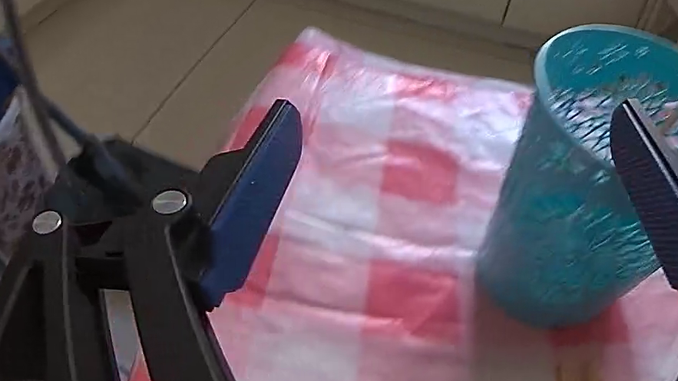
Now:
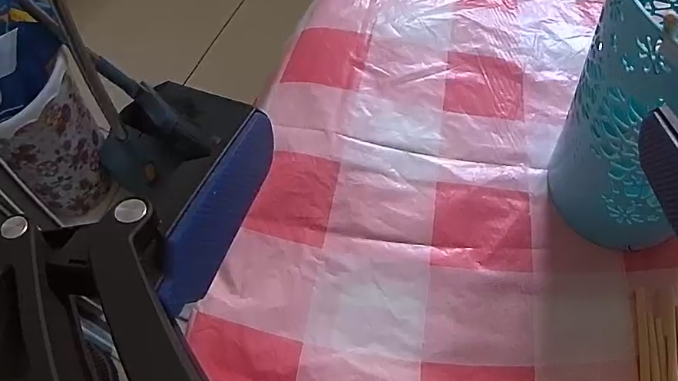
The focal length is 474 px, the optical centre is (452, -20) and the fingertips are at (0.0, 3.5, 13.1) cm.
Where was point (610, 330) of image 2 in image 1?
out of view
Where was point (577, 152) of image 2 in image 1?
[503, 237]
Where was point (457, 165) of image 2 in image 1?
[390, 244]
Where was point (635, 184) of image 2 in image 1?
[556, 267]
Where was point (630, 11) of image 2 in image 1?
[554, 115]
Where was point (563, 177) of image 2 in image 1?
[490, 260]
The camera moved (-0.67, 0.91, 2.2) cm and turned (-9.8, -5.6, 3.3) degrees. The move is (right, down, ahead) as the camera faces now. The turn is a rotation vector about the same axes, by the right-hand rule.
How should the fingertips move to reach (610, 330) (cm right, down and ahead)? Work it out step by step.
Match in image 1: out of view, so can't triangulate
Depth by eye ≈ 19.2 cm
Right of the camera ≈ 8.4 cm
Down from the camera ≈ 18.7 cm
Offset = (right, down, depth) − fingertips = (8.4, 18.7, 19.2) − (0.0, 3.5, 13.1) = (8.4, 15.2, 6.1) cm
Between the fingers? no
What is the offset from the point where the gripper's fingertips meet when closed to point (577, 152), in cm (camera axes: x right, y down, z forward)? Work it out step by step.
Match in image 1: (503, 237)
Lens distortion: too large to triangulate
Depth by eye ≈ 22.8 cm
Right of the camera ≈ 6.4 cm
Down from the camera ≈ 8.9 cm
Offset = (right, down, depth) − fingertips = (6.4, 8.9, 22.8) − (0.0, 3.5, 13.1) = (6.4, 5.4, 9.7) cm
Between the fingers? no
